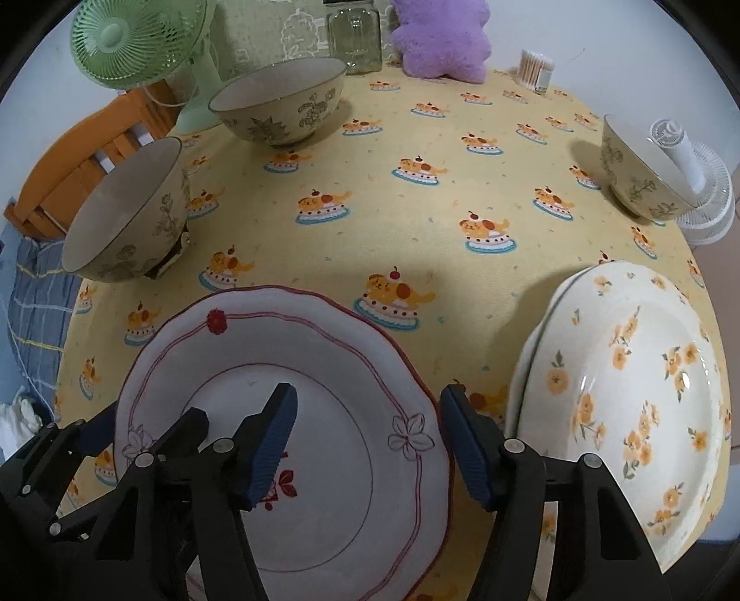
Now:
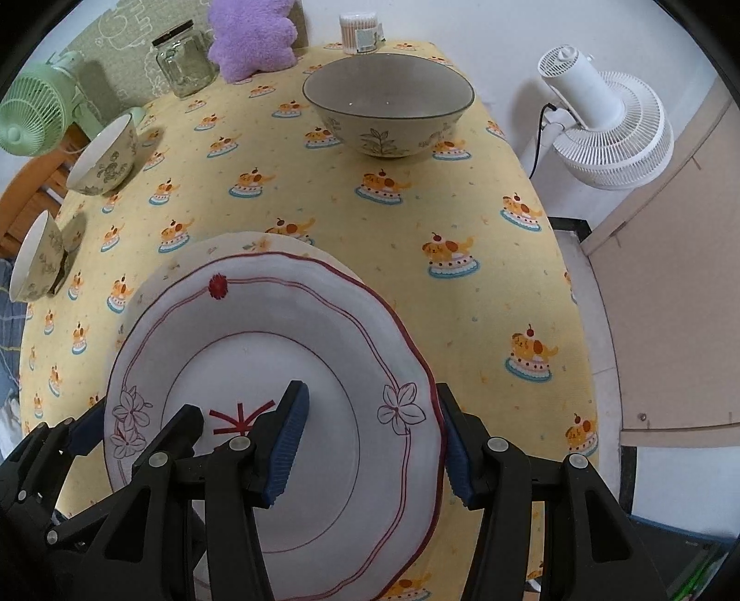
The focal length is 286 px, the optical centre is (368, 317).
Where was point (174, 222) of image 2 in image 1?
[474, 216]
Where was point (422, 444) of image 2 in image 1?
moved
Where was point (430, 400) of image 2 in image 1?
on the gripper
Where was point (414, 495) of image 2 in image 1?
moved
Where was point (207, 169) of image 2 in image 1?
[483, 165]
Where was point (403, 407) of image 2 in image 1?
moved
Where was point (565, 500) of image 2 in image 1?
on the gripper
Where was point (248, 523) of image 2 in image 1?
on the gripper
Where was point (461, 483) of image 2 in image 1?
on the gripper
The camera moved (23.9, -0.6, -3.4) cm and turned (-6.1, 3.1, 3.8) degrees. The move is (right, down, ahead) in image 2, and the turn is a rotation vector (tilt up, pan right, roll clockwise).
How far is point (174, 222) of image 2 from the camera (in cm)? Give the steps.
Same point in image 1: (474, 216)
Lens distortion: too large to triangulate
Depth by eye ≈ 20.9 cm
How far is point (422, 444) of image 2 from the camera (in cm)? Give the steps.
Same point in image 1: it moved, so can't triangulate
Depth by eye ≈ 9.1 cm
